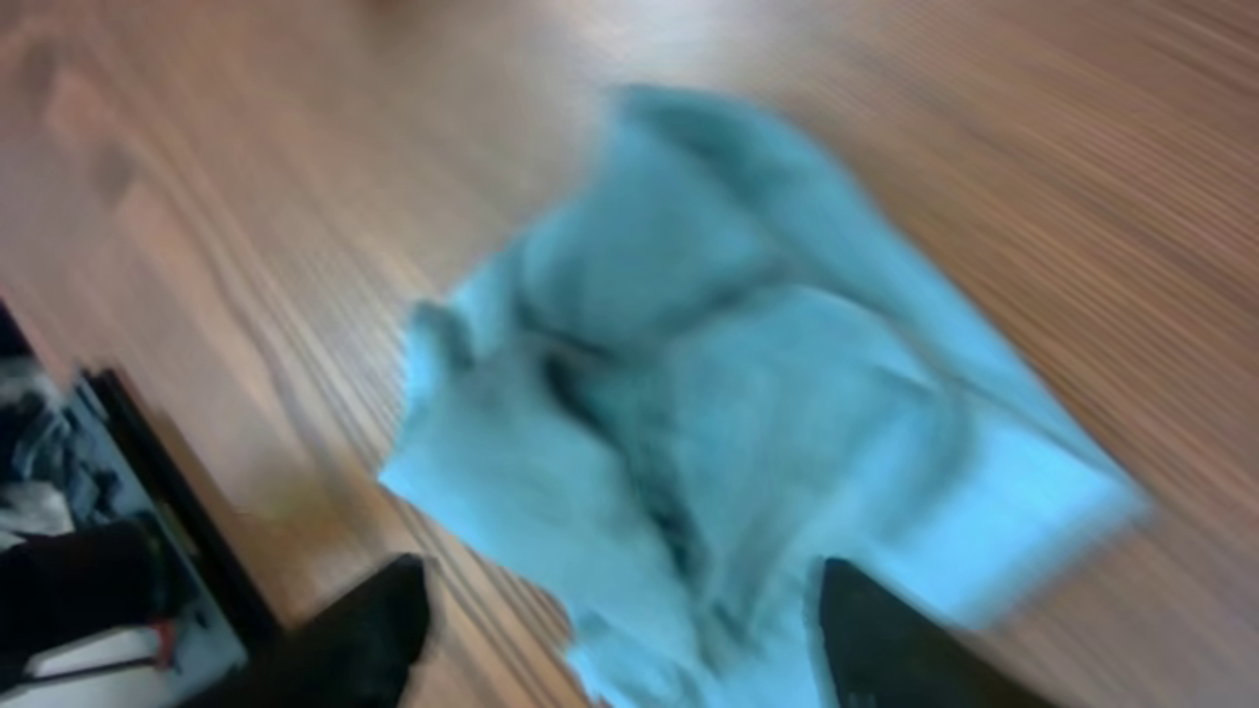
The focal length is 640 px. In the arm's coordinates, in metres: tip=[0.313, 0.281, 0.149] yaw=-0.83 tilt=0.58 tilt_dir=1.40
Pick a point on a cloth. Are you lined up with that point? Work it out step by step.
Cloth: at (722, 402)
Where the gripper would land: (776, 455)
Gap right in the image ≈ -0.019 m
Gap up in the image ≈ 0.019 m
Image right, in the arm's axes = (cos(yaw), sin(yaw)) = (cos(-0.83), sin(-0.83)) = (0.675, -0.738)
Image up, in the arm's axes = (-sin(yaw), cos(yaw)) = (0.738, 0.675)
Move = gap right × image right + gap up × image up = -0.019 × (0.675, -0.738) + 0.019 × (0.738, 0.675) = (0.001, 0.027) m
Goal = tip + move = (0.313, 0.281) + (0.001, 0.027) = (0.314, 0.308) m
Length of the move = √(0.001² + 0.027²) = 0.027 m
Lined up (within 0.02 m)? 0.027 ≥ 0.02, so no
